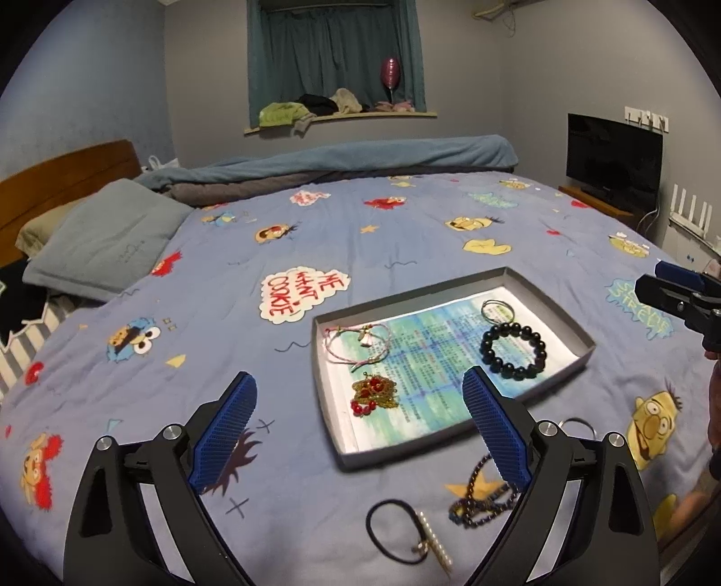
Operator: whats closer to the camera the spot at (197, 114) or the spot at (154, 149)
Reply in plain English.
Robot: the spot at (154, 149)
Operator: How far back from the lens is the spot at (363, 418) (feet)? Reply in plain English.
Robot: It's about 0.8 ft away.
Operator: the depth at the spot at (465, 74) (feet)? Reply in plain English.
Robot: 5.6 ft or so.
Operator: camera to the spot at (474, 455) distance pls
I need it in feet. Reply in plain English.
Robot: Its depth is about 0.6 ft.
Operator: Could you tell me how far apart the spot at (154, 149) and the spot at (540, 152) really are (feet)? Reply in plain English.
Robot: 9.4 ft or so.
